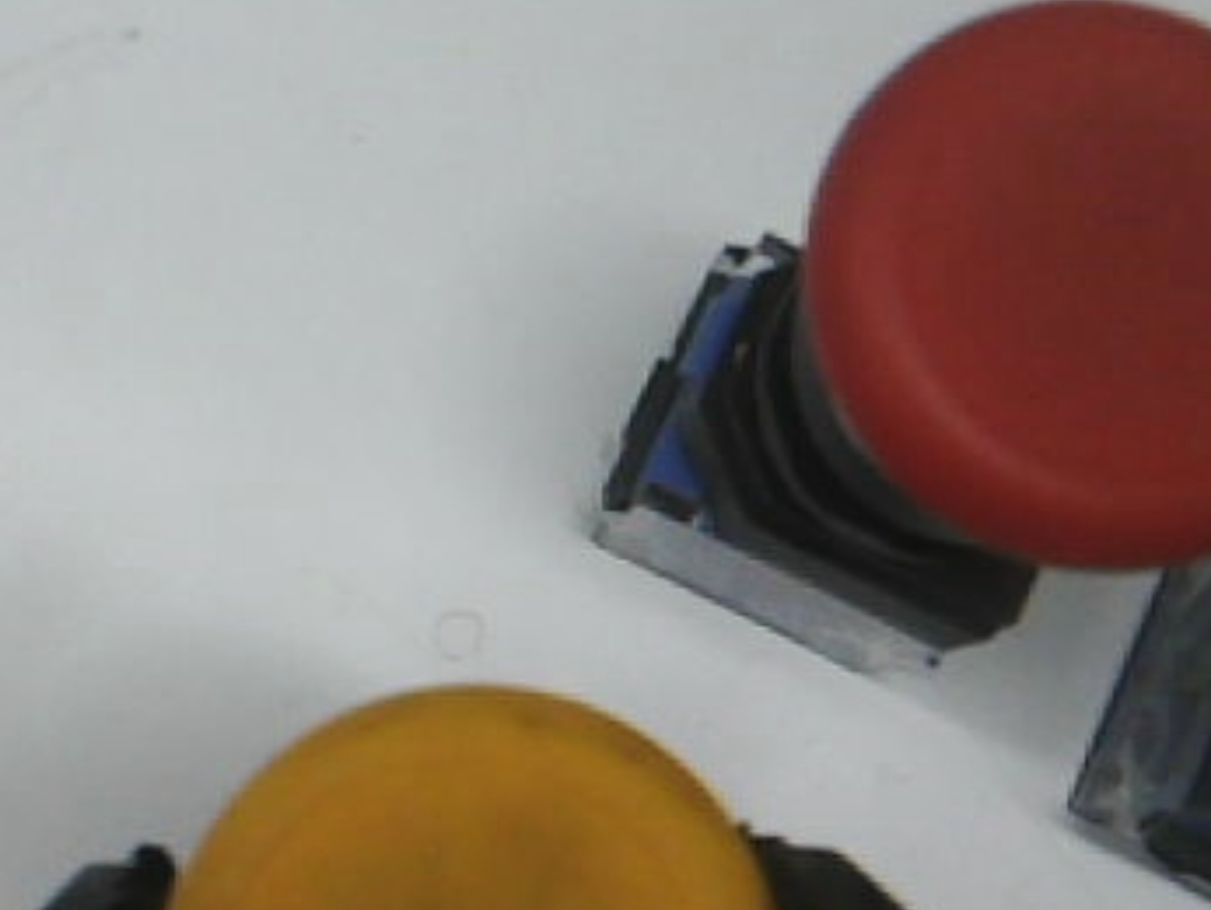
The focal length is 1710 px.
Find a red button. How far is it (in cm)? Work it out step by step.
Location: (1097, 264)
Opposite edges: (1093, 1), (1093, 565)
Size in pixels = 565 − 1 = 564 px
Real size ≈ 3.8 cm
Depth = focal length × real size ÷ size in pixels = 1710 × 3.8 ÷ 564 = 11.5 cm
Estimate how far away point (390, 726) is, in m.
0.113
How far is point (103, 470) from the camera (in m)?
0.179
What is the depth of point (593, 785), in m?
0.110
